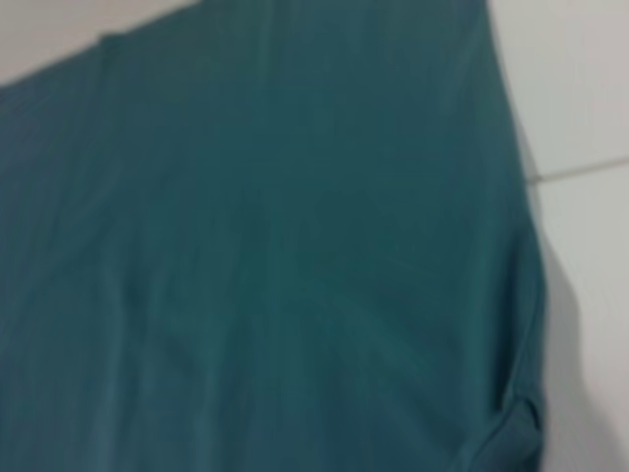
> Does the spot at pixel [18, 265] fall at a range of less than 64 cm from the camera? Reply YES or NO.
YES
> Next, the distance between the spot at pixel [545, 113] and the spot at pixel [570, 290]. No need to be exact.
11 cm
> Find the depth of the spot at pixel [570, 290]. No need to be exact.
27 cm
